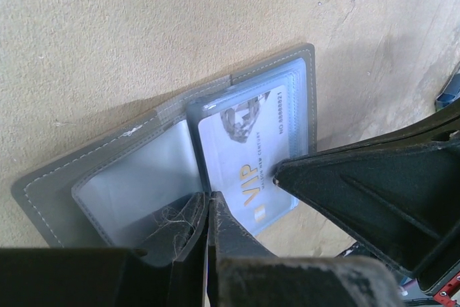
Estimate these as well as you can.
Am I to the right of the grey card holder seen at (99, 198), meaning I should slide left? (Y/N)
Y

